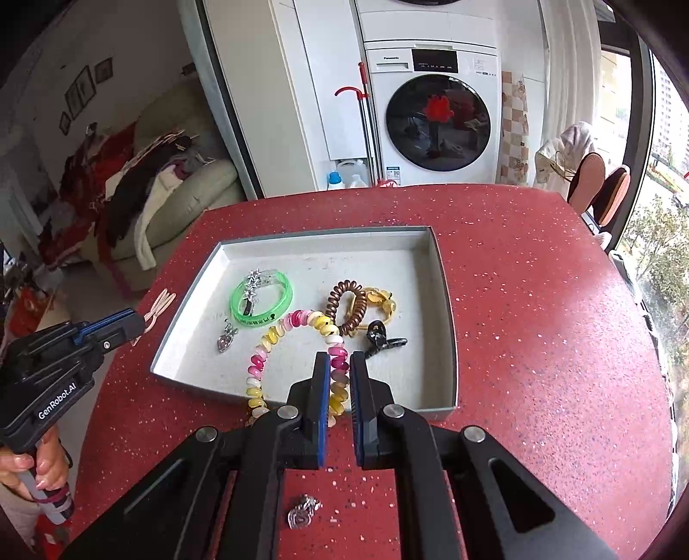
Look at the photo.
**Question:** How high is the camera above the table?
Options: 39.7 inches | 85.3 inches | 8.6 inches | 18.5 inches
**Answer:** 8.6 inches

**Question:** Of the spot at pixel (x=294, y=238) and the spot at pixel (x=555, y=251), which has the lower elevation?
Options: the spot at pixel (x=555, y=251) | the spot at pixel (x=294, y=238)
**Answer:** the spot at pixel (x=555, y=251)

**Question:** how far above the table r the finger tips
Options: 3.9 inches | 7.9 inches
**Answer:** 3.9 inches

